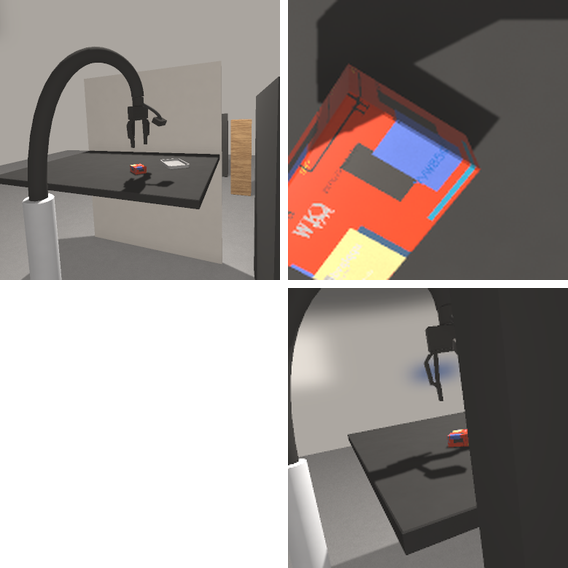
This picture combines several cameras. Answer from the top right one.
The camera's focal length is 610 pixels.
Prompt: Between the box @ <362, 187> and the point at <490, 84>, how far is it? Tell me briefly.
Response: Around 6.2 cm.

Prompt: The box @ <362, 187> — depth? Tell me briefly.
Response: Looks like 21.2 cm.

Prompt: Find the depth of the point at <511, 62>. Tell me briefly.
Response: 23.3 cm, roughly.

Prompt: Find the real distance, not the image one, between the point at <511, 62> and the point at <471, 62>. Tell me briefly.
Response: Close to 1.4 cm.

Prompt: How much distance separates the camera from the point at <490, 150>? Tell me briefly.
Response: It's roughly 24.6 cm from the lens.

Prompt: Are the camera and the point at <471, 62> separated by more than 60 cm?
Response: no

Prompt: Work out how far the point at <490, 84> is from the camera's viewpoint. Tell me briefly.
Response: 23.5 cm, roughly.

